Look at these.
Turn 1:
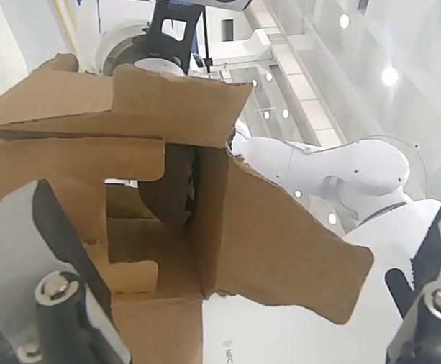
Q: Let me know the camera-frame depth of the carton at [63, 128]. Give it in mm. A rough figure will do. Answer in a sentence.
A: Seen from the camera, the carton at [63, 128] lies at a depth of 118 mm.
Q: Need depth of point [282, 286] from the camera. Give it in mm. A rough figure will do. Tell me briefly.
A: Along the camera's viewing axis, point [282, 286] is 138 mm out.
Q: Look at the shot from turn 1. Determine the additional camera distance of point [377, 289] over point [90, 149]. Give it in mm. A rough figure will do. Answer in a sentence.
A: The depth gap between point [90, 149] and the farther point [377, 289] is 272 mm.
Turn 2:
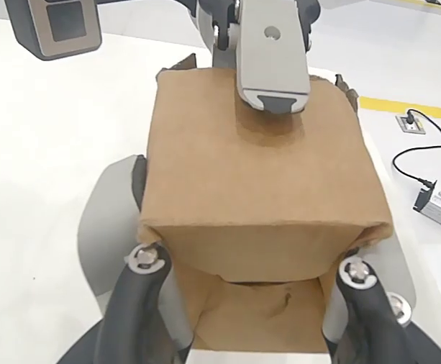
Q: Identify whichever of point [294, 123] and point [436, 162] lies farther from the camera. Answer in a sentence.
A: Looking at point [294, 123] and point [436, 162], the one further back is point [436, 162].
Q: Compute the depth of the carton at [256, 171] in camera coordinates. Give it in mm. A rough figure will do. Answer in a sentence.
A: The z-distance from the camera to the carton at [256, 171] is 105 mm.
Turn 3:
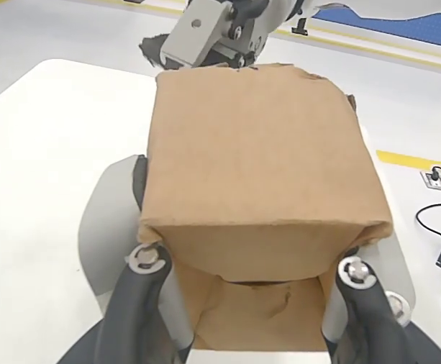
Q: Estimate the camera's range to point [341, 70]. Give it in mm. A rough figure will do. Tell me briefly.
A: The camera sees point [341, 70] at a depth of 2512 mm.
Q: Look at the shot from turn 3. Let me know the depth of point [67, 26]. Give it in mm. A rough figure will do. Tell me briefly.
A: Point [67, 26] appears at a camera distance of 2373 mm.
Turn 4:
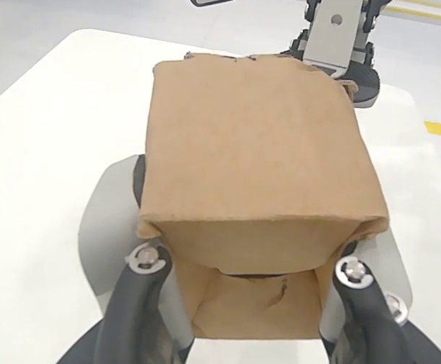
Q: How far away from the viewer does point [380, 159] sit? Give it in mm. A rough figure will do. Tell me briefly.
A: Point [380, 159] is at a depth of 439 mm.
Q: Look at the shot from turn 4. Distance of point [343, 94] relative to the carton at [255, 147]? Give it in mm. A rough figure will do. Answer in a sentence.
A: Going straight from the carton at [255, 147] to point [343, 94] covers 42 mm.
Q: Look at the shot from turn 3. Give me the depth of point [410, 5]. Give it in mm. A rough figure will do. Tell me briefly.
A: From the lens, point [410, 5] is about 303 mm away.
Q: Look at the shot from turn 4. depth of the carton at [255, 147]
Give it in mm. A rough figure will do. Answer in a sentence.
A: The distance from the camera to the carton at [255, 147] is 105 mm.
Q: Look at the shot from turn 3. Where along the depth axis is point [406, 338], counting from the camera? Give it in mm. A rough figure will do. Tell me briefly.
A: By my estimate, point [406, 338] is 72 mm from the camera.
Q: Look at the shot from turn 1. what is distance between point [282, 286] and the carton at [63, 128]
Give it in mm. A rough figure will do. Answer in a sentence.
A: The distance separating point [282, 286] and the carton at [63, 128] is roughly 100 mm.
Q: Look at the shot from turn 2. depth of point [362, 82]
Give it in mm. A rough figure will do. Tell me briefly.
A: The distance from the camera to point [362, 82] is 1811 mm.
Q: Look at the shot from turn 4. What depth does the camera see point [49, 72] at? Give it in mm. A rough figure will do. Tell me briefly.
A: In camera coordinates, point [49, 72] has a depth of 514 mm.
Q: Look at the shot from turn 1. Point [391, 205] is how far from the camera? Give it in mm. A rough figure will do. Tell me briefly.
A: The depth at point [391, 205] is 522 mm.
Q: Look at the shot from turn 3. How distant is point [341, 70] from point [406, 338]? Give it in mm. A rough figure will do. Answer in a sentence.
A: The vector from point [406, 338] to point [341, 70] has a length of 2735 mm.
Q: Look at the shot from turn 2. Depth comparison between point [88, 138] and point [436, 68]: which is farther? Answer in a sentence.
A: Out of point [88, 138] and point [436, 68], the one further from the camera is point [436, 68].
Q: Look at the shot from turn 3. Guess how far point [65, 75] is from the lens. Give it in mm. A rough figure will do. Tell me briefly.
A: The depth of point [65, 75] is 600 mm.
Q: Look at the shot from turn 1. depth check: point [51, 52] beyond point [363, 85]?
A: no
